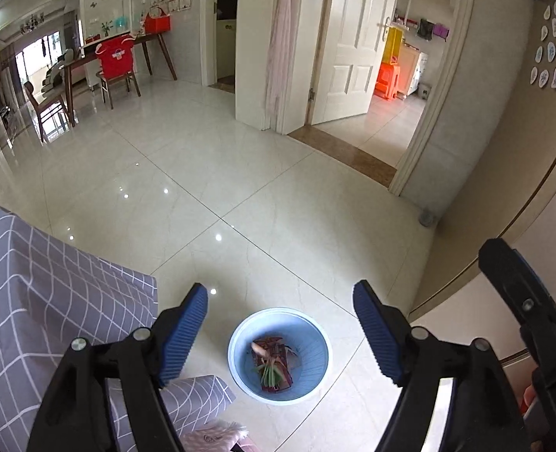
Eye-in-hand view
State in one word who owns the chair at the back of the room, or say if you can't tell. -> Unknown
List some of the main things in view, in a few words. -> Tiled floor, round basin, patterned fabric, open door, chairs, table
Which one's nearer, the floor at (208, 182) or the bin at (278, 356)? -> It looks like the bin is nearer.
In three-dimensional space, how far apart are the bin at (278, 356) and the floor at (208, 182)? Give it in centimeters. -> Roughly 91.2 centimetres in a straight line.
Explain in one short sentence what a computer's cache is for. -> A cache keeps frequently used data close at hand so it can be accessed faster.
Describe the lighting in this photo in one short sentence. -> The room is brightly lit, with light reflecting off the glossy tiles.
